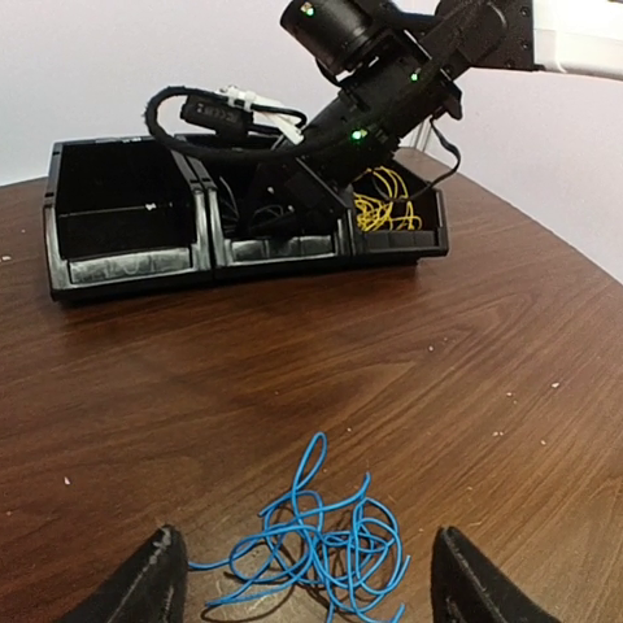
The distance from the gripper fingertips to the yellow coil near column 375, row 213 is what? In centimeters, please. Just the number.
38.1

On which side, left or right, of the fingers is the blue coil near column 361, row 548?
right

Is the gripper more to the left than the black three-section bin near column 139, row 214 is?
no

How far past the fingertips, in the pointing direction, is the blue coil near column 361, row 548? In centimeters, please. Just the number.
7.8

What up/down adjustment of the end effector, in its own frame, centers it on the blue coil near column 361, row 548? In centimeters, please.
down: 10.6

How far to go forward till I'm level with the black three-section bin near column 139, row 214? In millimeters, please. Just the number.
359

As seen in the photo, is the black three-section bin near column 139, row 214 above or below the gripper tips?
above

